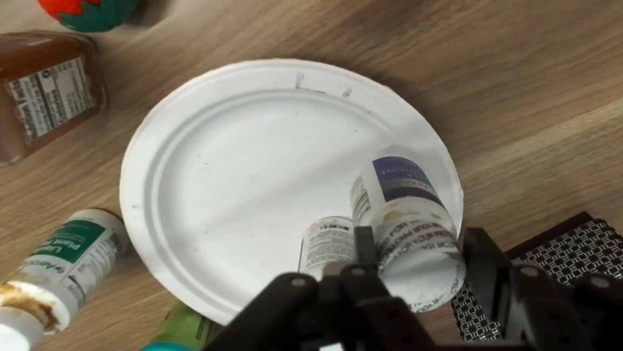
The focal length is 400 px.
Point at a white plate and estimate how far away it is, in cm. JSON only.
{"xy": [250, 150], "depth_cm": 25.2}
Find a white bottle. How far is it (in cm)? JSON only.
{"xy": [45, 289], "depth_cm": 21.5}
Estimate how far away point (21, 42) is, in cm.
18.7
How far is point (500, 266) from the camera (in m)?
0.132
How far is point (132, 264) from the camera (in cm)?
30.3
